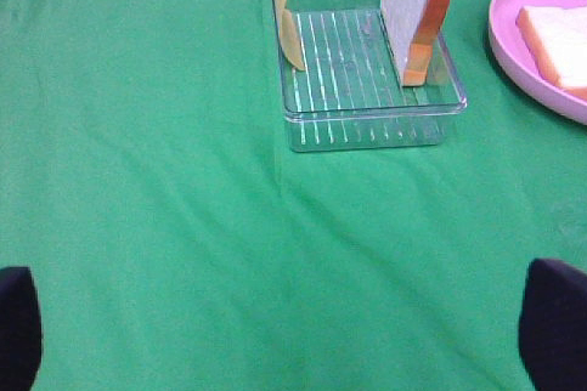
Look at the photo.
> How far do I need to slide sideways to line up with the tray located at (343,39)? Roughly is fine. Answer in a sentence.
The side-to-side move that centers the gripper on the tray located at (343,39) is 64 millimeters to the right.
> Let me know the depth of the tray located at (343,39). Roughly is fine. Tell me briefly.
The depth of the tray located at (343,39) is 544 millimeters.
